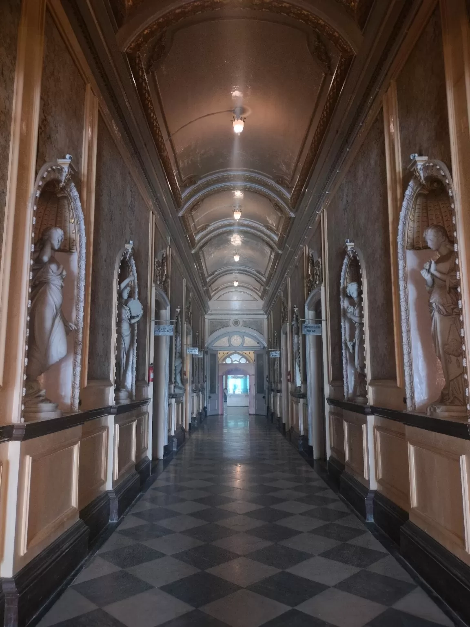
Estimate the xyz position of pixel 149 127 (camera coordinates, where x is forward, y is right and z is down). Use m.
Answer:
(6.33, -1.18, -2.56)

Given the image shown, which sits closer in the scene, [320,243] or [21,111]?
[21,111]

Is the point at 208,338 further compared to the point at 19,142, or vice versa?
the point at 208,338

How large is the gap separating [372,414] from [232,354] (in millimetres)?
21408

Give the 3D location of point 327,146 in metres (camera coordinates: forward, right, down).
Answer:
(6.50, 1.31, -2.36)

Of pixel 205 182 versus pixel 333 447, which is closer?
pixel 333 447

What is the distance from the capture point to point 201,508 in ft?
17.5

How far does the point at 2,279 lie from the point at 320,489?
501 centimetres

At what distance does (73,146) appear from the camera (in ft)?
13.6

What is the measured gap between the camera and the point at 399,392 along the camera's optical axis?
14.1 ft

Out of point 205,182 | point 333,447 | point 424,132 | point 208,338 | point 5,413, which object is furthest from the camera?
point 208,338

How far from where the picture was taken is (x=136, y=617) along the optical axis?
2.82m

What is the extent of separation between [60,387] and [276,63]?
15.5ft

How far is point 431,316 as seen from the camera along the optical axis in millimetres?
3580

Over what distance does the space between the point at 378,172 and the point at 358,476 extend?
11.4 feet

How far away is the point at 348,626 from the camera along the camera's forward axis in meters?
2.70

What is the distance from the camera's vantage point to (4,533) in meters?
2.75

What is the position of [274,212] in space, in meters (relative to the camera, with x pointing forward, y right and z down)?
(10.93, 0.94, -2.40)

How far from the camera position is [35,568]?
294 centimetres

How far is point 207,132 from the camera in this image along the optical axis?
24.7ft

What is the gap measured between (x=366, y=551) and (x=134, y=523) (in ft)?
7.57

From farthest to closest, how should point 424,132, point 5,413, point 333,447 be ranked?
point 333,447 → point 424,132 → point 5,413

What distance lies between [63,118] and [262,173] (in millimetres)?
5613
